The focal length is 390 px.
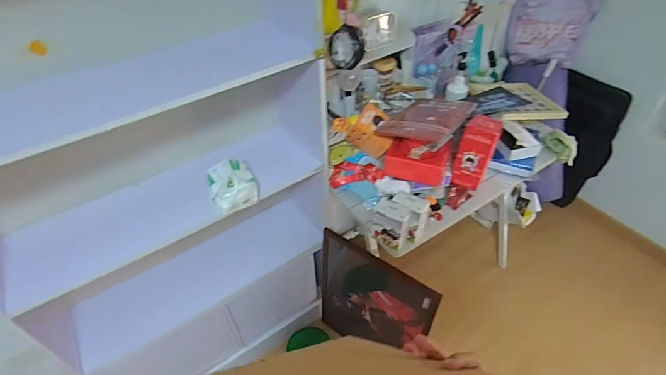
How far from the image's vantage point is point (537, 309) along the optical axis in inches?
65.51

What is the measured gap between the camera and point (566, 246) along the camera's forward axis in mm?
1684

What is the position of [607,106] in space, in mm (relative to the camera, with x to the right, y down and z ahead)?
(1200, -354, 1685)

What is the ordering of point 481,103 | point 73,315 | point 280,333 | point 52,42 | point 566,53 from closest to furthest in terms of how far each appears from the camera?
point 52,42 → point 73,315 → point 481,103 → point 280,333 → point 566,53

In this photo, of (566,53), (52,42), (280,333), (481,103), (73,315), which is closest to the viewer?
(52,42)

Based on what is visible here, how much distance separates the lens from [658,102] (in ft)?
5.079

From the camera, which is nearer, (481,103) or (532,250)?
(481,103)

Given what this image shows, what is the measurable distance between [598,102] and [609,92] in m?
0.054

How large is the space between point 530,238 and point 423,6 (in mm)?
1125

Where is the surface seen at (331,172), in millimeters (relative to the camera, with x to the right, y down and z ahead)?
(-5, -45, 1118)

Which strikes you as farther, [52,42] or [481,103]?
[481,103]

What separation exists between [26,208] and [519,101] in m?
1.349

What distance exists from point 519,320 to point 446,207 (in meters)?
0.962

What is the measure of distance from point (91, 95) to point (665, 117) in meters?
1.982

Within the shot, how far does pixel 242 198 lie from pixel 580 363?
4.920 ft

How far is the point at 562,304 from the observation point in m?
1.627

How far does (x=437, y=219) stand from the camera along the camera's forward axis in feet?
3.389

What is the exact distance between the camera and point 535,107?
1233 mm

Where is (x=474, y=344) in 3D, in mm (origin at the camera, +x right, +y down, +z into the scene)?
(570, 631, 1548)

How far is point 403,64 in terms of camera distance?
1279 mm

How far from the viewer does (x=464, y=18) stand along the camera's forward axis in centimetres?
127.9

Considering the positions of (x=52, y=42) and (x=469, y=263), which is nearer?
(x=52, y=42)

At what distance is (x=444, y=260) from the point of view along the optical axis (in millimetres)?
1825
